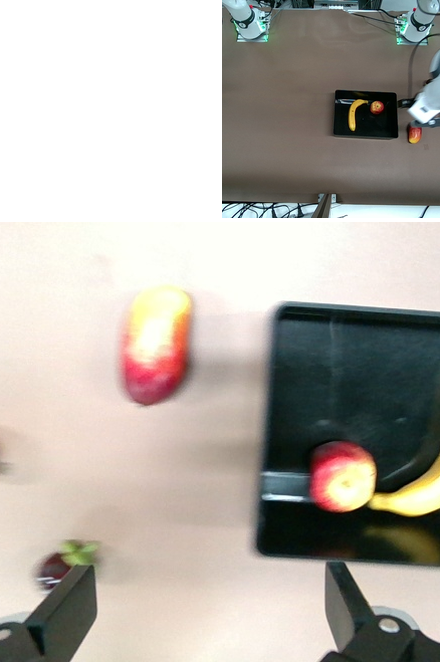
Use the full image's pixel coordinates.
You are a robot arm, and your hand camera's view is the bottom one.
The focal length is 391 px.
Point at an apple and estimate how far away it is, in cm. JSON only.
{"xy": [342, 477], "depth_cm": 40.0}
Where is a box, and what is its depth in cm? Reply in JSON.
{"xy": [354, 372], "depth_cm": 41.9}
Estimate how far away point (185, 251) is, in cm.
38.9
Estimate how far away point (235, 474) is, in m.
0.46
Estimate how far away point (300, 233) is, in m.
0.38
